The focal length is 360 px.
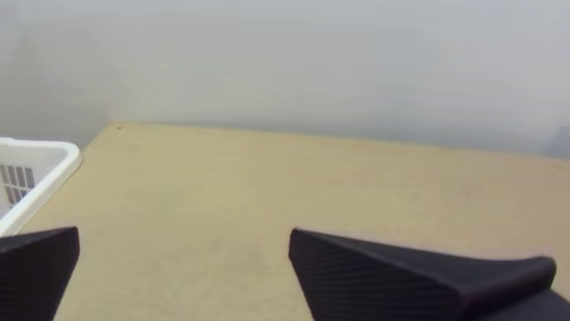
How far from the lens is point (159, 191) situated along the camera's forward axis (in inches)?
15.52

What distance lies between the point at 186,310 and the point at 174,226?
10.9 cm

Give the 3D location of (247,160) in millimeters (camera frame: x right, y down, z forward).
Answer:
(-51, 0, 493)

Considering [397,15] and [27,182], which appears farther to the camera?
[397,15]

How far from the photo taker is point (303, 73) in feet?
1.88

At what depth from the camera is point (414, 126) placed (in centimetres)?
63.4

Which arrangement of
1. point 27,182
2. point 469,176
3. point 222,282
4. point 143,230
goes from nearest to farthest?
point 222,282, point 143,230, point 27,182, point 469,176

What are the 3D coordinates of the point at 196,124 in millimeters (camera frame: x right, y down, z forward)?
(-147, -61, 585)

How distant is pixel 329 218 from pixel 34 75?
54.3 centimetres

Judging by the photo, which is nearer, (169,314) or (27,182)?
(169,314)

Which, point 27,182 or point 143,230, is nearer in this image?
point 143,230

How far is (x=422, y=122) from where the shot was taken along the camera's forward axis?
633mm

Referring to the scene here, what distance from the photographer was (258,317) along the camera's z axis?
0.26 meters

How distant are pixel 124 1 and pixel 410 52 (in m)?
0.48

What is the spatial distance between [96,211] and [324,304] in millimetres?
326

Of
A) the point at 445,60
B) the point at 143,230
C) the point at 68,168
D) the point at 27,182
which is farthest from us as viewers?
the point at 445,60

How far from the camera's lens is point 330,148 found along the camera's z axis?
0.56m

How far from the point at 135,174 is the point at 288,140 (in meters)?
0.25

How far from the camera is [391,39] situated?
0.56 meters

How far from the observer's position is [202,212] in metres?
0.37

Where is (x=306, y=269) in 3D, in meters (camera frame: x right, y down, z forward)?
(0.008, 0.032, 0.104)

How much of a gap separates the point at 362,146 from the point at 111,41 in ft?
1.46

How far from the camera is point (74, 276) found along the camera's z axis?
25.4 centimetres
